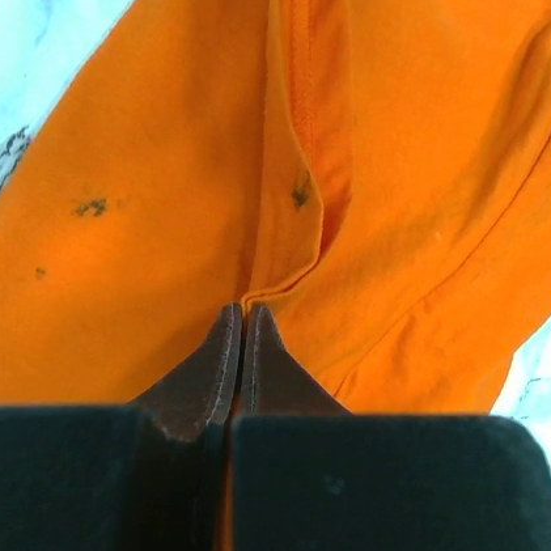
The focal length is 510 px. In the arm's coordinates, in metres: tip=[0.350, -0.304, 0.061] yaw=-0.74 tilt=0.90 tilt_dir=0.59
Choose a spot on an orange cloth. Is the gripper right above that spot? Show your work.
Orange cloth: pixel (386, 138)
Going straight down, the gripper lands at: (228, 308)
Offset right in the image ≈ 0.059 m
Offset up in the image ≈ 0.062 m
Image right, in the arm's axes = (cos(yaw), sin(yaw)) = (cos(-0.74), sin(-0.74)) = (0.738, -0.674)
Image up, in the arm's axes = (-sin(yaw), cos(yaw)) = (0.674, 0.738)
Move = offset right * image right + offset up * image up = 0.059 * (0.738, -0.674) + 0.062 * (0.674, 0.738) = (0.085, 0.006) m
Goal = tip + move = (0.350, -0.304) + (0.085, 0.006) = (0.435, -0.298) m
Distance to move = sqrt(0.085^2 + 0.006^2) = 0.085 m
Lined up (within 0.02 m)? 0.085 >= 0.02, so no
